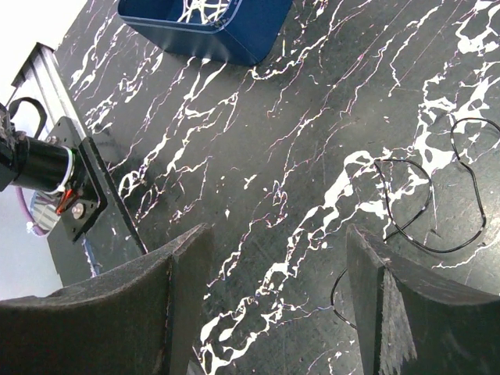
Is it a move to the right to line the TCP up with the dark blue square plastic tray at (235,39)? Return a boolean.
False
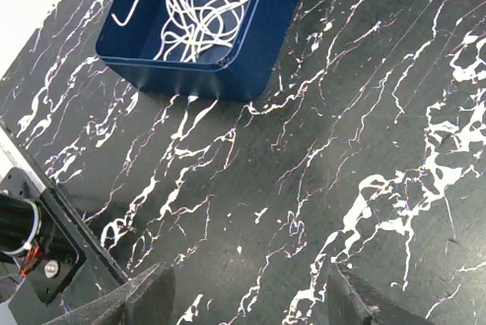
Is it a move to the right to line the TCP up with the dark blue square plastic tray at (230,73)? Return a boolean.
False
